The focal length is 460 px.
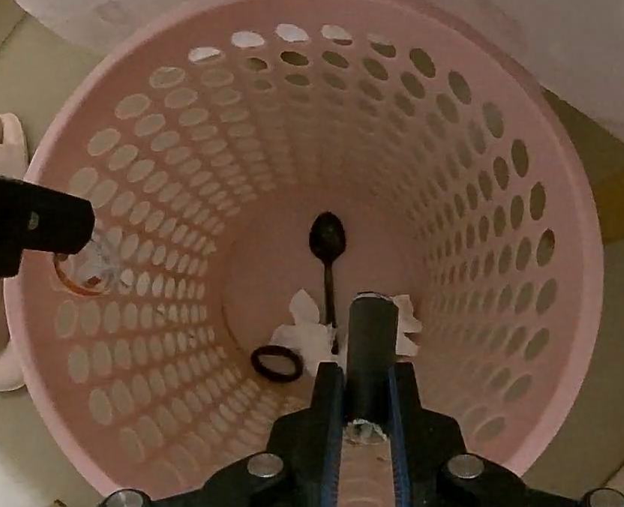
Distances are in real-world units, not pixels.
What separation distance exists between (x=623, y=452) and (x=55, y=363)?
458mm

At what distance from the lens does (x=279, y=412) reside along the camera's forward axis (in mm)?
312

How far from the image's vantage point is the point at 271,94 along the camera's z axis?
0.816 feet

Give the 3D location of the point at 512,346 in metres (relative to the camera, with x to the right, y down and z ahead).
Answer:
(0.094, 0.044, 0.199)

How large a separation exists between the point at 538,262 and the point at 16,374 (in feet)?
1.436

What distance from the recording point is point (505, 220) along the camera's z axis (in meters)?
0.219

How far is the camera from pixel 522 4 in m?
0.095

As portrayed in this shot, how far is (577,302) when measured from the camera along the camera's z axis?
0.158 meters

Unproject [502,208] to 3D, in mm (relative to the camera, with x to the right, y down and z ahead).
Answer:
(96, -23, 219)

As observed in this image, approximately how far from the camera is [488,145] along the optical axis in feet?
0.685

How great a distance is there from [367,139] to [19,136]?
0.361 metres

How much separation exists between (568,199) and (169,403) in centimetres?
22.2

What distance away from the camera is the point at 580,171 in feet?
0.530

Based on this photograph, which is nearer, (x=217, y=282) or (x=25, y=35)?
(x=217, y=282)

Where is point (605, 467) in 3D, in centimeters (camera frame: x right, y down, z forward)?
(27.0, 20.4, 33.4)

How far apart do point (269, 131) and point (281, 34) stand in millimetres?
86

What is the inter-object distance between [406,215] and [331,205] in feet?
0.212

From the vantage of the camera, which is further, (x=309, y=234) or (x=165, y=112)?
(x=309, y=234)

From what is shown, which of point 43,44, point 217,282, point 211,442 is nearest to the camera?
point 211,442

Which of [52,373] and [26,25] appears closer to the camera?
[52,373]

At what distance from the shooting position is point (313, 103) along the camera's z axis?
26.2 centimetres

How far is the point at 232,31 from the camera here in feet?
0.637

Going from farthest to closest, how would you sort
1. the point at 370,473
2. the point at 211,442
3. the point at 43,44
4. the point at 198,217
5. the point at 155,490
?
the point at 43,44, the point at 198,217, the point at 211,442, the point at 370,473, the point at 155,490
